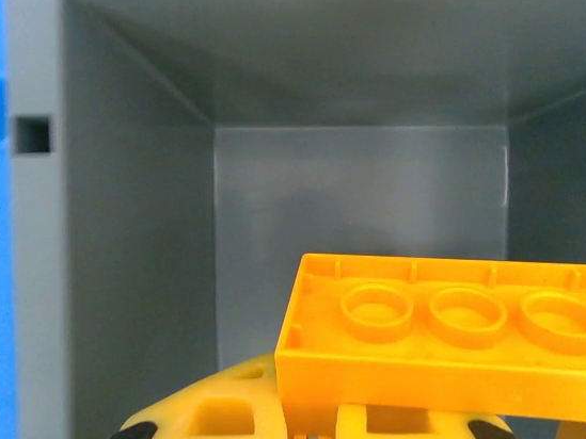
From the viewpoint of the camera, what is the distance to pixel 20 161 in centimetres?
7.2

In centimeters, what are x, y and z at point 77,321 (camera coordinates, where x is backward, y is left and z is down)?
(-7.6, 3.9, 1.8)

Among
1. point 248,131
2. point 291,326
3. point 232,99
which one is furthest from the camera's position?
point 248,131

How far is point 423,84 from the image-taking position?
0.404 feet

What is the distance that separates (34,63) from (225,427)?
69mm

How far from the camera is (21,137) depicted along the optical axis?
72mm

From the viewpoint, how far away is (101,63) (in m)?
0.085

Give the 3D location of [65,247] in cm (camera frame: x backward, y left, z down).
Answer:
(-7.3, 3.9, 0.5)

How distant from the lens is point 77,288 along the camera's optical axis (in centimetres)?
7.6

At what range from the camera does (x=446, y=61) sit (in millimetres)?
105

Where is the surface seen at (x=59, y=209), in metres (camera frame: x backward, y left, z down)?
(-0.072, 0.040, -0.002)

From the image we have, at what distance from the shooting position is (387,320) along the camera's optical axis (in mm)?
72

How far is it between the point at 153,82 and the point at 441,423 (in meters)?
0.102

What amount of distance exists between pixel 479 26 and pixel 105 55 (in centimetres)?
7.7

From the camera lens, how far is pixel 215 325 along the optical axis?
0.184 meters

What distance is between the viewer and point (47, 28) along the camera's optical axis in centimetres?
7.1

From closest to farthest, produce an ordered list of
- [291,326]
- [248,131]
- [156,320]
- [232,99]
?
[291,326] → [156,320] → [232,99] → [248,131]

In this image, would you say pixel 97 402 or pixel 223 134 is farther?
pixel 223 134

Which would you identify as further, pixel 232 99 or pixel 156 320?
pixel 232 99

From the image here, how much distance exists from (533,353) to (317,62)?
0.080 meters

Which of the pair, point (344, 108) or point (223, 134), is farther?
point (223, 134)

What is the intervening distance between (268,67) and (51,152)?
0.059 m
